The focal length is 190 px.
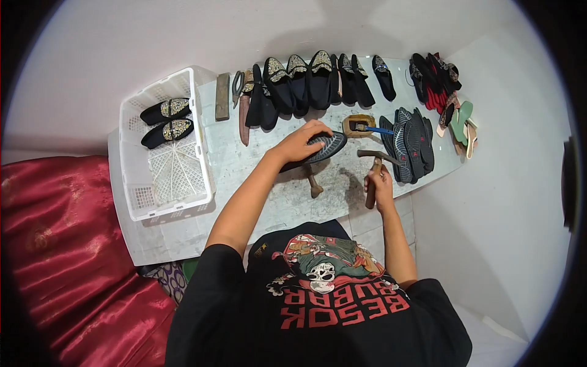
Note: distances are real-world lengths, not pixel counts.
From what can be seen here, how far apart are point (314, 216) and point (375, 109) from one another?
1.769 feet

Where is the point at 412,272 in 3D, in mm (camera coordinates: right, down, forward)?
(321, 230, 373)

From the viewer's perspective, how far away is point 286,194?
705mm

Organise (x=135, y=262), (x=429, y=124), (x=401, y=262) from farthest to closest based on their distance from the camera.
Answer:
(x=429, y=124) > (x=135, y=262) > (x=401, y=262)

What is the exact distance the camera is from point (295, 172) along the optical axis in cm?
70.3

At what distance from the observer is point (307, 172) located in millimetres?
697

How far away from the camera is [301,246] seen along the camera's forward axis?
0.410m

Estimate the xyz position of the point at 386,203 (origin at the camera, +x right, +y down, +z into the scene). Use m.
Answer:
(0.263, 0.050, 0.458)

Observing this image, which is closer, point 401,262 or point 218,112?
point 401,262

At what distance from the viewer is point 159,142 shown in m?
0.645

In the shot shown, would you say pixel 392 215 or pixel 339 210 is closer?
pixel 392 215

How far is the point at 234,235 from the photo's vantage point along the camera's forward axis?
14.44 inches

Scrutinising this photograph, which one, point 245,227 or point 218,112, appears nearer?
point 245,227

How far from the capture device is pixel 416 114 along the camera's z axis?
697 millimetres

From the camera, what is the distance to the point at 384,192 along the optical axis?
1.509 ft

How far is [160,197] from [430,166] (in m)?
1.229

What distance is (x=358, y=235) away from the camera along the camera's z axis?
1.488 meters

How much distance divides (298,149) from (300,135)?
0.134 feet

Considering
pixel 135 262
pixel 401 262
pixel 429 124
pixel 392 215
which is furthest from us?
pixel 429 124

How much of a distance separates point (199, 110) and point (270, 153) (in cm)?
41.6

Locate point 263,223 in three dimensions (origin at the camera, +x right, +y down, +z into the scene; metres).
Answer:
(-0.095, 0.147, 0.698)

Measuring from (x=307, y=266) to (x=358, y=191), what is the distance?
48.6 centimetres

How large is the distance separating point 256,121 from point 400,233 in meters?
0.602
